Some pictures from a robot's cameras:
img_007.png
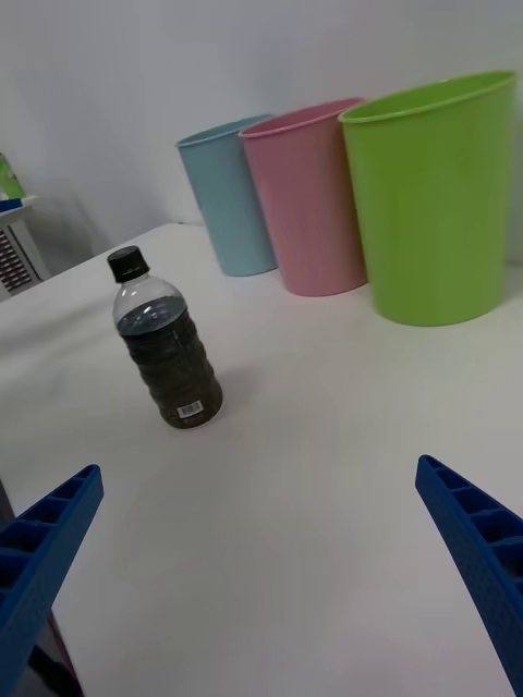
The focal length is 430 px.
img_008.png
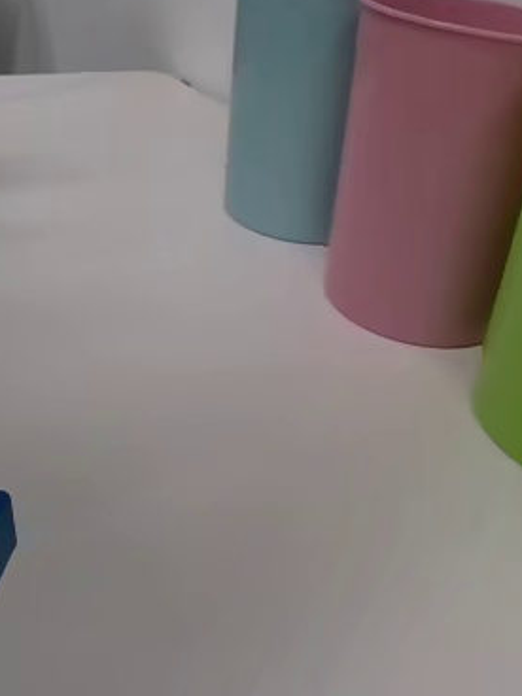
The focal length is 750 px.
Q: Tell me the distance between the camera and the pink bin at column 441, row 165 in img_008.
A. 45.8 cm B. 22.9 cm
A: A
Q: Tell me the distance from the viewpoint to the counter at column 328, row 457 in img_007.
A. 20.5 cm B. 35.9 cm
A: B
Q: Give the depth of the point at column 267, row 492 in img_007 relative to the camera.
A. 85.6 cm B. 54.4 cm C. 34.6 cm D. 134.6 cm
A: C
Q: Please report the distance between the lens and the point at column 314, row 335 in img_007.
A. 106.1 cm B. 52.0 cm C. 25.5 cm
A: B
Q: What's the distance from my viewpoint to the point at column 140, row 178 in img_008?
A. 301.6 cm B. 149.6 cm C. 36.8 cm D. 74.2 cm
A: D
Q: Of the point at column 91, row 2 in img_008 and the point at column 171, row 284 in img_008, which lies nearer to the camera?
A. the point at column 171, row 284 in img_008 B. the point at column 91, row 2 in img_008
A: A
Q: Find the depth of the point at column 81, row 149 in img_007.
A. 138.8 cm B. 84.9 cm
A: A
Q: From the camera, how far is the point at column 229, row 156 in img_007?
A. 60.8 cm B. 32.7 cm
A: A
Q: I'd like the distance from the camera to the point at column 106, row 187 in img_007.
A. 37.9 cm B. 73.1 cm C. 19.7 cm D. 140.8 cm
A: D
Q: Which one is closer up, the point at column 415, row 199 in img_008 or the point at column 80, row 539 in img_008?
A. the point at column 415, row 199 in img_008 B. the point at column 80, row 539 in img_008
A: B
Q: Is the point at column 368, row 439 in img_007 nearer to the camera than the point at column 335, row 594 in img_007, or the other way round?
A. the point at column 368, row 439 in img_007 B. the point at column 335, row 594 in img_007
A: B
